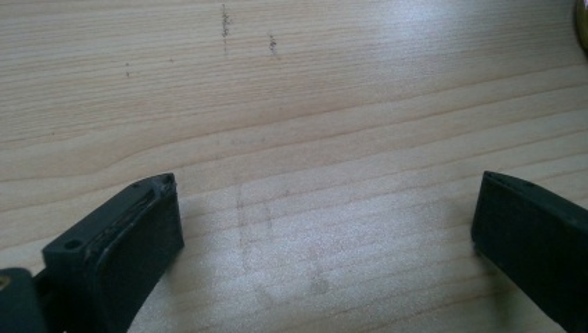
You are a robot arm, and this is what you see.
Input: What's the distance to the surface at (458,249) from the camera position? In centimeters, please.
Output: About 10.3 cm.
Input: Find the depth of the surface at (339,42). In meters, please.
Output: About 0.143 m from the camera.
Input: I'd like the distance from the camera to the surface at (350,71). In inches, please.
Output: About 5.3 in.
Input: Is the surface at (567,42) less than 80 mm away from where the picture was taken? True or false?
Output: false
